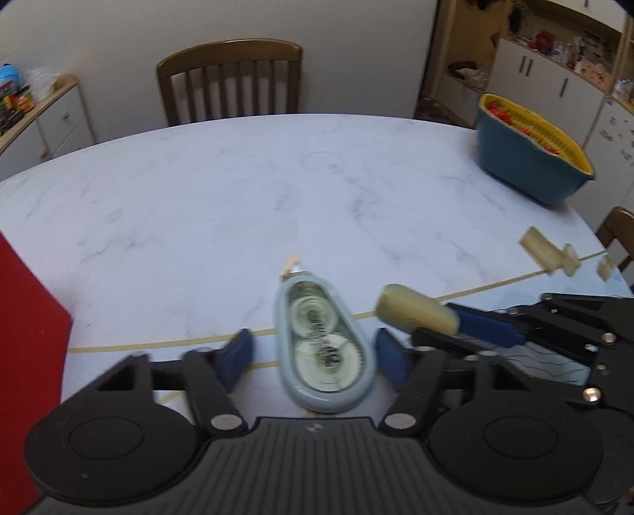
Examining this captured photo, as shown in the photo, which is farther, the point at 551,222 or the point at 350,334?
the point at 551,222

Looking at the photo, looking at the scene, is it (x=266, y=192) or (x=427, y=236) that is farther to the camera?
(x=266, y=192)

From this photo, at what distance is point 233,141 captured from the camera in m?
0.308

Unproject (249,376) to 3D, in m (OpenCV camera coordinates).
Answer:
(-0.035, 0.062, 0.153)

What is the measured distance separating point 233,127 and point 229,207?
0.512ft

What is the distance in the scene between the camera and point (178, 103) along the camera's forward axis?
787 mm

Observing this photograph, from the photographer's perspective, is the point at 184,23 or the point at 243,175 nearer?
the point at 243,175

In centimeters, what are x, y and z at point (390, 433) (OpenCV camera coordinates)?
(1.6, 3.7, 5.5)

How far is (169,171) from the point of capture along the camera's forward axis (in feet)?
0.882

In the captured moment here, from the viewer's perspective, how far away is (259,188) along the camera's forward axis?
254mm

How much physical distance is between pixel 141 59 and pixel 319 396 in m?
1.059

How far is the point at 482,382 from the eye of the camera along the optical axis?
7.0 cm

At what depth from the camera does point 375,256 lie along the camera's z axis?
21.3cm

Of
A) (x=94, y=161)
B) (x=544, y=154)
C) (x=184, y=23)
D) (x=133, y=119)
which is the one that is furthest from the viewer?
(x=133, y=119)

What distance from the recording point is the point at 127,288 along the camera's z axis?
0.181 metres

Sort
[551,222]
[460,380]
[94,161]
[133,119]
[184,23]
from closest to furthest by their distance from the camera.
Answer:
[460,380]
[551,222]
[94,161]
[184,23]
[133,119]

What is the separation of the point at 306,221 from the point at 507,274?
0.173 m

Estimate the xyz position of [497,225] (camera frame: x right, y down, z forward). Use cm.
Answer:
(18.0, -3.7, 24.9)

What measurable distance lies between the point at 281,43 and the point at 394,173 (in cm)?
72.2

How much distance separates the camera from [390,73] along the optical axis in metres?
0.932

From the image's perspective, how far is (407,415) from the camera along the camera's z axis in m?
0.060

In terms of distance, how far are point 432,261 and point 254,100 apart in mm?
901

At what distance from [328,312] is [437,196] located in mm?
177
